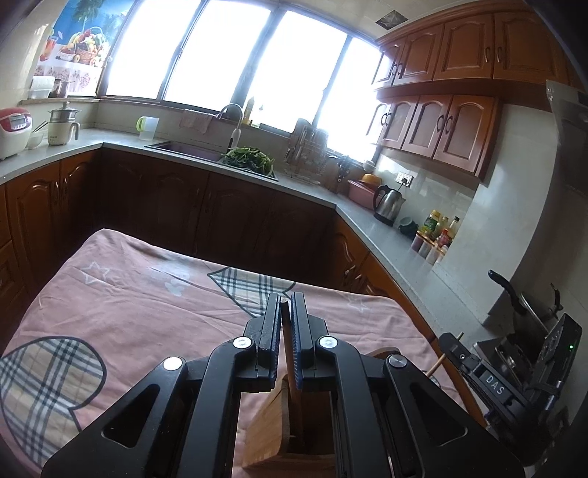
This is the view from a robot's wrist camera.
Query: Depth of the kettle @ <389, 202> from the viewer? (in centimeters) Roughly is fine.
Result: 130 centimetres.
Query: Depth of the pink cloth @ <139, 305> from the viewer? (in centimeters) Roughly is fine.
Result: 29 centimetres.
Query: Depth of the wooden utensil holder @ <268, 434> from the viewer? (in centimeters) Roughly is fine.
Result: 13 centimetres.
Query: Depth of pixel <454, 310> from the viewer? (in centimeters) Roughly is fine.
Result: 56 centimetres.
